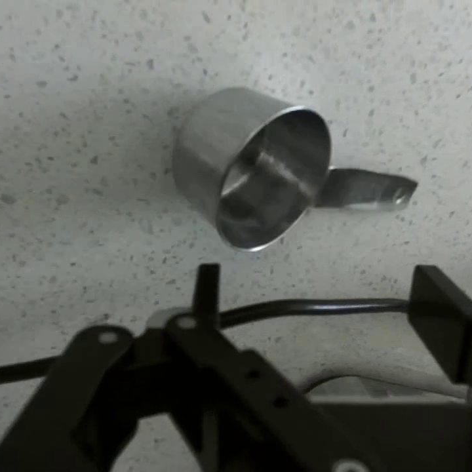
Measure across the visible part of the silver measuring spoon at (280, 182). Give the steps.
True size ≈ 5.8 cm
Opposite edges: (234, 248), (324, 120)
Size in the image = √((324 - 234)² + (248 - 120)²) = 156 px
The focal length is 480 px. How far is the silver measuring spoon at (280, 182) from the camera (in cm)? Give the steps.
Distance from the camera = focal length · true size / size in the image = 480 · 5.8 / 156 = 17.8 cm
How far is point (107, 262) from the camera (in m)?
0.207
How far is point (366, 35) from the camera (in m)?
0.188
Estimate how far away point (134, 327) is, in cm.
22.8
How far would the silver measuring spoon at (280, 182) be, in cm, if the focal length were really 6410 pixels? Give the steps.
Distance from the camera = focal length · true size / size in the image = 6410 · 5.8 / 156 = 238.3 cm
